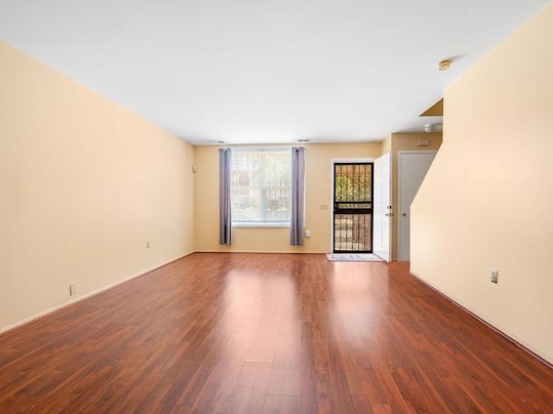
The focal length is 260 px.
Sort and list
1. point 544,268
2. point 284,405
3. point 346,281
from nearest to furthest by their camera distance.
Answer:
point 284,405 < point 544,268 < point 346,281

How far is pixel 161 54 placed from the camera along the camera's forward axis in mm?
2419

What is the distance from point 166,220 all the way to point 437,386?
4576 millimetres

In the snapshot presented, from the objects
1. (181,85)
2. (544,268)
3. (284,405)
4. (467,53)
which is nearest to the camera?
(284,405)

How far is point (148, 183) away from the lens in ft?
14.2

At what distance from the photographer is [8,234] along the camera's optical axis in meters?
2.30

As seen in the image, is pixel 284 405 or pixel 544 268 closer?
pixel 284 405

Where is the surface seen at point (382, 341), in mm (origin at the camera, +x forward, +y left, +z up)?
(2051, -834, -1061)

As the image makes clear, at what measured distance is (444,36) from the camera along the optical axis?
211 cm

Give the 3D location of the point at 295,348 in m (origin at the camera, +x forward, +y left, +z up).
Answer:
(1.96, -0.15, -1.06)

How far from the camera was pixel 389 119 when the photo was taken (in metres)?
4.15

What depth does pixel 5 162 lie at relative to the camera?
7.46 feet

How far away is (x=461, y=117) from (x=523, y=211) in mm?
1307

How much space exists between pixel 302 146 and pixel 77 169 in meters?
4.05

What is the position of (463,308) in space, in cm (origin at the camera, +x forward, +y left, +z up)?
(265, -191, -104)

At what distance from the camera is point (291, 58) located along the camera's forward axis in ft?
8.04

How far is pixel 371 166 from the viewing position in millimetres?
5789

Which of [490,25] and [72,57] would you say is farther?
[72,57]

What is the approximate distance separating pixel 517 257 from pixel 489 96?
1428 mm

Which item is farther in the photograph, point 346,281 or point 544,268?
point 346,281

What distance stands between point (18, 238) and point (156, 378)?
1856 millimetres

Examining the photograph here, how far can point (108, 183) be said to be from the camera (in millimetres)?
3439

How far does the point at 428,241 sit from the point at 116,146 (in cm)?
437
